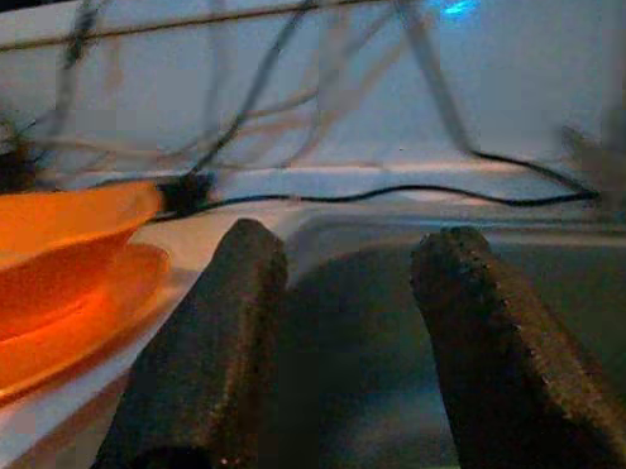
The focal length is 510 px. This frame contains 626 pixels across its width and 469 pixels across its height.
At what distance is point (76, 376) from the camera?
25.7 centimetres

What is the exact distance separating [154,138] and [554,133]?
42.0 cm

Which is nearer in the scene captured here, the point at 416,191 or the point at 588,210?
the point at 588,210

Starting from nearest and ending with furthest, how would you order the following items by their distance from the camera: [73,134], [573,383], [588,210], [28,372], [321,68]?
[573,383] < [28,372] < [588,210] < [321,68] < [73,134]

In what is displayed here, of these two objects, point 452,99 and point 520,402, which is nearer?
point 520,402

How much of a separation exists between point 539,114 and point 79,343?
39.9cm

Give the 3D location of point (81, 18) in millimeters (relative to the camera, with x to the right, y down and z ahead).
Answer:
(-251, -235, 540)

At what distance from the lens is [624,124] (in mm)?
385

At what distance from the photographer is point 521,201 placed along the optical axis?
456mm

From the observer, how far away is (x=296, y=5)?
0.47 m

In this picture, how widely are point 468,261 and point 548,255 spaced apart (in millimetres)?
345

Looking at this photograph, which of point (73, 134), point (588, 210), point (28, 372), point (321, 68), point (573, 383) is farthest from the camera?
point (73, 134)

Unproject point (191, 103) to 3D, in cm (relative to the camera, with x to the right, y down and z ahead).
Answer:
(-13.3, -14.4, 55.0)

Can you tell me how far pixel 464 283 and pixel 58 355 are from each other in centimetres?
24.6

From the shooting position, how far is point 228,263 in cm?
8.4

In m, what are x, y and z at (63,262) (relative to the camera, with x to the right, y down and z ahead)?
(-0.127, 0.014, 0.262)

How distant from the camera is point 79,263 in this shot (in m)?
0.27

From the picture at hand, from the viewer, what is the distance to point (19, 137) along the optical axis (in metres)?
0.66

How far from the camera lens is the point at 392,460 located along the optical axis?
1.336ft

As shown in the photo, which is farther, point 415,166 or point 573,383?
point 415,166

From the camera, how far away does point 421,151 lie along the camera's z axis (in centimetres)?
49.4

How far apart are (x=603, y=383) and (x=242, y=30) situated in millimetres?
506

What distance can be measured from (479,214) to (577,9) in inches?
7.31
